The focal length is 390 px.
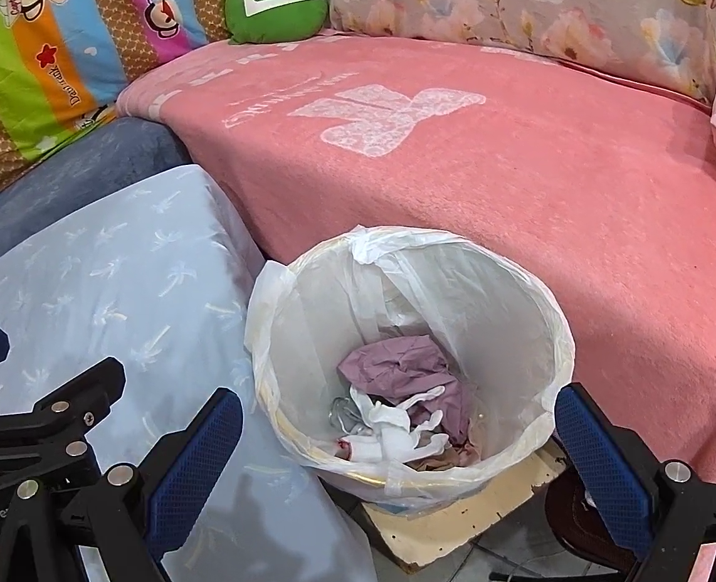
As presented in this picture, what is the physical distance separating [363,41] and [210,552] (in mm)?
1105

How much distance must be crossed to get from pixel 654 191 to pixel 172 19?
129.6 centimetres

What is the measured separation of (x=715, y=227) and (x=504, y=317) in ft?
0.932

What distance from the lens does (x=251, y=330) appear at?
29.8 centimetres

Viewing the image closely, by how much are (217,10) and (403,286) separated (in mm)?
1238

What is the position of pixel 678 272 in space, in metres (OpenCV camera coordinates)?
(0.289, -0.016, 0.266)

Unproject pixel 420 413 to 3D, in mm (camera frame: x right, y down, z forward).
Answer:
(68, 137, 415)

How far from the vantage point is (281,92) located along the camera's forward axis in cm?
63.6

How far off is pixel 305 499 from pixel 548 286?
0.829 ft

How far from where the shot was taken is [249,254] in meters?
0.585

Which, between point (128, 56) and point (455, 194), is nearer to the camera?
point (455, 194)

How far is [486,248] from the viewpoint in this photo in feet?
1.110

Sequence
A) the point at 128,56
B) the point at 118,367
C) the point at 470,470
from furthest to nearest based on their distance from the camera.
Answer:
the point at 128,56 > the point at 470,470 > the point at 118,367

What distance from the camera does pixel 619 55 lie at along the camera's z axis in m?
0.585

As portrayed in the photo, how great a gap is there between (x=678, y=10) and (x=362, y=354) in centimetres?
88.9

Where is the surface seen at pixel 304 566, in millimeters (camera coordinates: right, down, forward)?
(-37, 166, 191)

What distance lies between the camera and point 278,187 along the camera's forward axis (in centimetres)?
53.0

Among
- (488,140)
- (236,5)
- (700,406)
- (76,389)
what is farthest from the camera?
(236,5)

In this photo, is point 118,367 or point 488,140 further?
point 488,140

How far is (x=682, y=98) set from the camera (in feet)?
1.741

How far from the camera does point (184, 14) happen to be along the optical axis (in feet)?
2.998

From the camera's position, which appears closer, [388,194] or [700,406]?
[700,406]

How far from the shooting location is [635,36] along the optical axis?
52.4 cm
